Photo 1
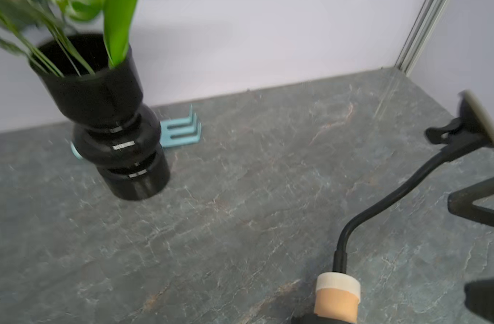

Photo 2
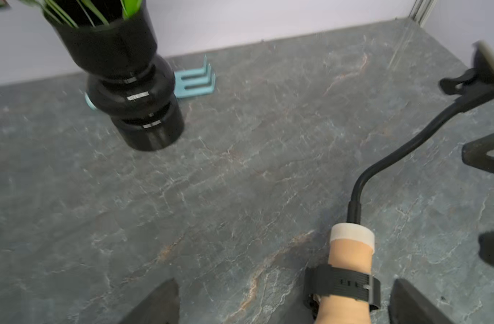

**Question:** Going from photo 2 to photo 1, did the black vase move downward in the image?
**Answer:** Yes.

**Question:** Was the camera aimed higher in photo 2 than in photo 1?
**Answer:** No.

